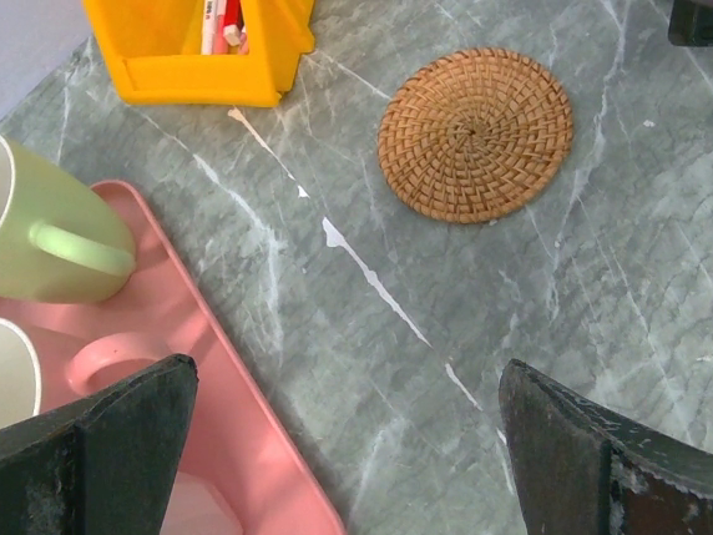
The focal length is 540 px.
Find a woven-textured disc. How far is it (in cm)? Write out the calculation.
Pixel: (475, 130)
Edges: (406, 203), (542, 67)
Span in pixels = sqrt((542 - 406)^2 + (203 - 67)^2) = 192 px
Real span ≈ 10.5 cm
Depth = focal length * real span / span in pixels = 540 * 10.5 / 192 = 29.5 cm
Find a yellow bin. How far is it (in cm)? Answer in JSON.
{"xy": [148, 30], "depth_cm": 35.7}
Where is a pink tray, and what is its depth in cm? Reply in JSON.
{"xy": [241, 454], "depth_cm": 29.6}
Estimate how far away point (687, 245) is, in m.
0.26
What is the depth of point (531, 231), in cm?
28.1
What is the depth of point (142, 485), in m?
0.12
